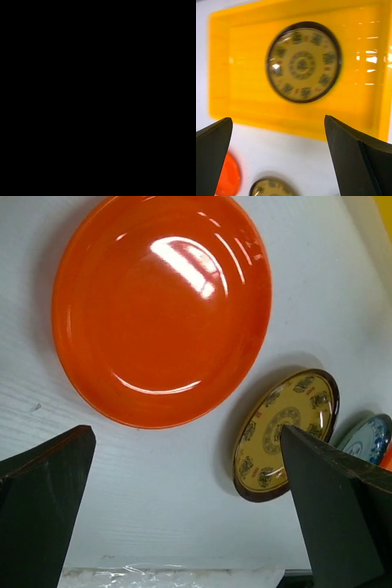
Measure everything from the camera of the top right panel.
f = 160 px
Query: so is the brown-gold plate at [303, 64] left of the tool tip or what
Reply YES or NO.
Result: NO
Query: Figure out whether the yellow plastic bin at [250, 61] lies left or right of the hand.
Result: left
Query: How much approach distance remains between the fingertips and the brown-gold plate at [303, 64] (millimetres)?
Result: 168 millimeters
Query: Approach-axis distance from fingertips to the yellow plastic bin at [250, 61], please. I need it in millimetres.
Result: 240 millimeters
